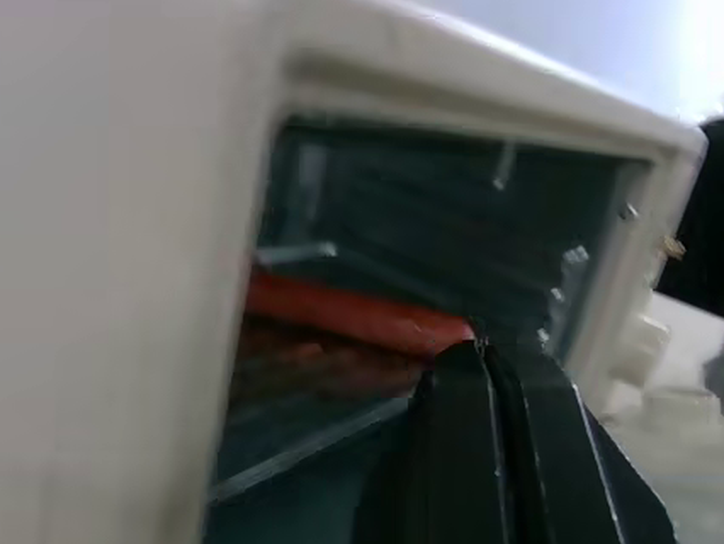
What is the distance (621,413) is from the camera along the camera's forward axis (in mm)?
410

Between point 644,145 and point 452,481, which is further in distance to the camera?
point 644,145

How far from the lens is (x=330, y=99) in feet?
0.337

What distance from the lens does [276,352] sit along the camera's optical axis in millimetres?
306

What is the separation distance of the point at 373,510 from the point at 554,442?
19 millimetres

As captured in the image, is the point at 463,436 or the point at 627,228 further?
the point at 627,228

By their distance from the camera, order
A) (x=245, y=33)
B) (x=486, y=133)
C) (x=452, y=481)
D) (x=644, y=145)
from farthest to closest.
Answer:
(x=644, y=145)
(x=486, y=133)
(x=245, y=33)
(x=452, y=481)

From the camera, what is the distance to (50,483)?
0.345ft

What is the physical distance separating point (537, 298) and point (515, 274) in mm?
18

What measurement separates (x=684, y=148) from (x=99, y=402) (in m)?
0.291

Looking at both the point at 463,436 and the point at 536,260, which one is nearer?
the point at 463,436

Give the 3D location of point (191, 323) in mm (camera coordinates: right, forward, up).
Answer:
(-24, 96, -7)

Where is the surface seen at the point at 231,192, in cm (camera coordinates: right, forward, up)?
(-1.7, 9.3, 1.0)

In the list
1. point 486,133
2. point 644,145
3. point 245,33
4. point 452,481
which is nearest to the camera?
point 452,481

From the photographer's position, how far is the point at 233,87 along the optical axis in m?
0.089

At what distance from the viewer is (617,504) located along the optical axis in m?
0.060

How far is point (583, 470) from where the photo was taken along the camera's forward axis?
62 mm

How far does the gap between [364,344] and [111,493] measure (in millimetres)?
221

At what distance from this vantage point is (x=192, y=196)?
0.093 m

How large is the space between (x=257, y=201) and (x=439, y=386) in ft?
0.124

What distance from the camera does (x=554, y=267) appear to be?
13.68 inches

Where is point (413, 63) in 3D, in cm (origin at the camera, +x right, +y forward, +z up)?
(0.9, 11.4, 3.5)

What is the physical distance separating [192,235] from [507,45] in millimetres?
84
